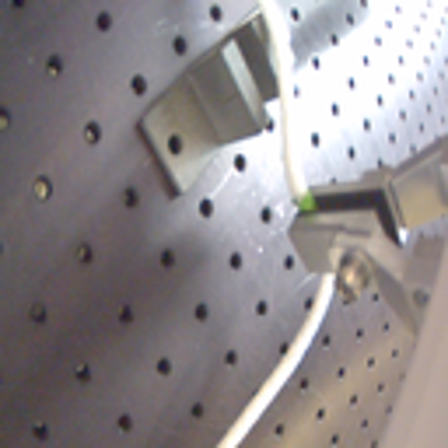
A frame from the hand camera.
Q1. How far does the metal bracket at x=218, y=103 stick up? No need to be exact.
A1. 29 mm.

